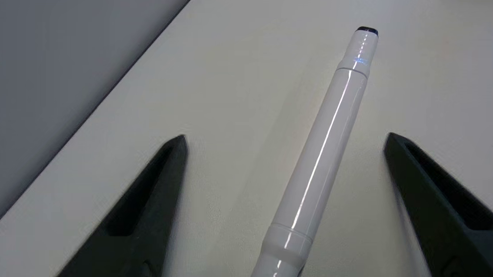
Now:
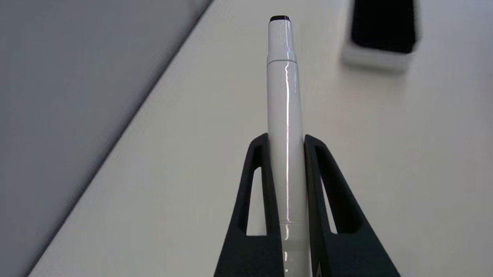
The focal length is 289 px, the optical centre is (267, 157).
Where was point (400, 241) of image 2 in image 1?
out of view
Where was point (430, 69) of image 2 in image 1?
out of view
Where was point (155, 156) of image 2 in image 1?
[202, 63]
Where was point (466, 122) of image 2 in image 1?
out of view
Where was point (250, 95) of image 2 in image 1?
[323, 5]
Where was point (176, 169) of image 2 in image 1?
[231, 79]
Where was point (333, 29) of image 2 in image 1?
out of view
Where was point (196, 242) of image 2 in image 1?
[261, 166]
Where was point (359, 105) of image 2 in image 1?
[469, 21]
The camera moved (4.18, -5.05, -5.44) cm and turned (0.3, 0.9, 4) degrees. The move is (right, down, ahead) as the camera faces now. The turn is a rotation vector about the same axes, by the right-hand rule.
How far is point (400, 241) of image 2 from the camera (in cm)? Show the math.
In image 1: out of view, so can't triangulate
Depth by eye ≈ 18.0 cm
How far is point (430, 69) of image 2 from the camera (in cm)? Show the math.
In image 1: out of view, so can't triangulate
Depth by eye ≈ 25.0 cm
